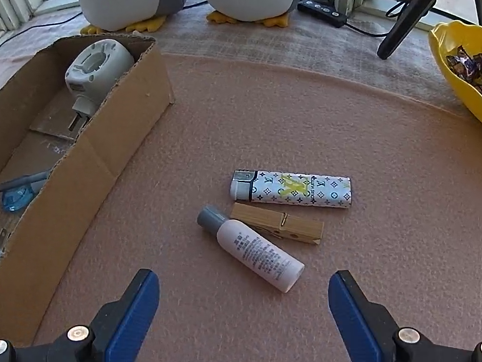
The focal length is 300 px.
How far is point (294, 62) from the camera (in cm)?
27.8
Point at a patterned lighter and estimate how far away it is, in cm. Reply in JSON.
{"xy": [291, 189], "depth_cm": 19.3}
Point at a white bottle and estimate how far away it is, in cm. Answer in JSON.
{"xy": [250, 249], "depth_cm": 16.6}
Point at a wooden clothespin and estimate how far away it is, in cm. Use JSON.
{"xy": [285, 226], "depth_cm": 18.0}
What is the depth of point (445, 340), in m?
0.142
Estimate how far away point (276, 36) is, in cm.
30.7
